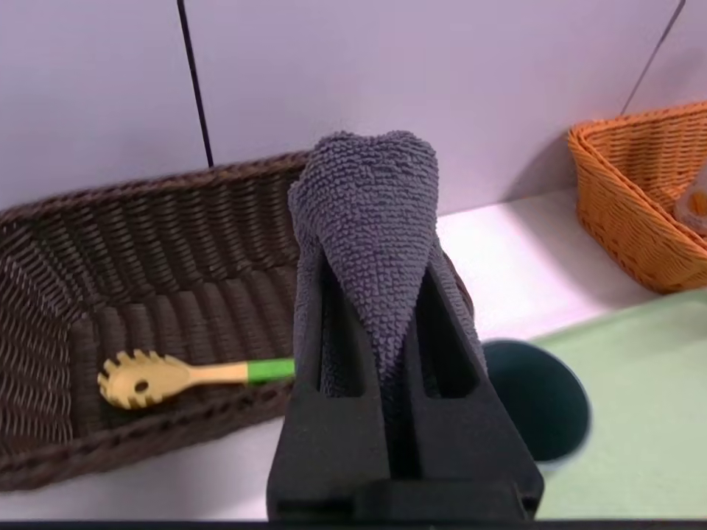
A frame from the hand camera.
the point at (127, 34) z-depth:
10.5in
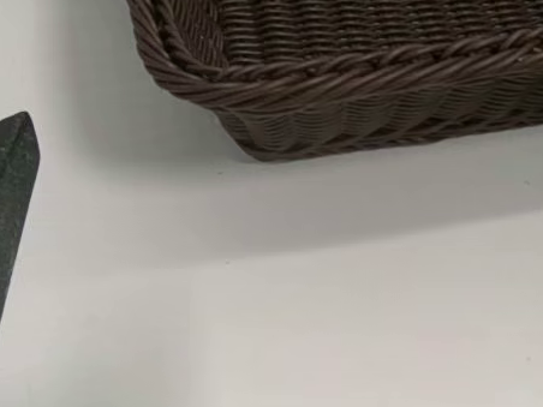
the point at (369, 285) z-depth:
13.5in
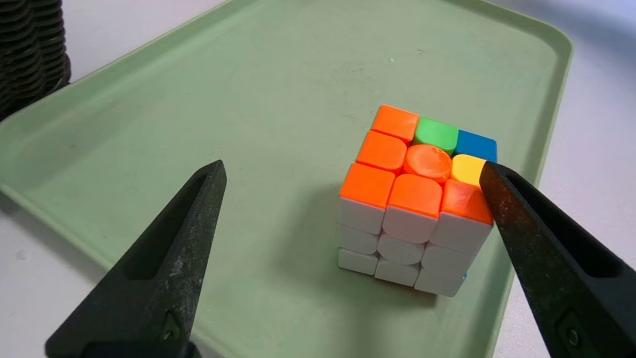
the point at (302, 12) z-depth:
12.2in
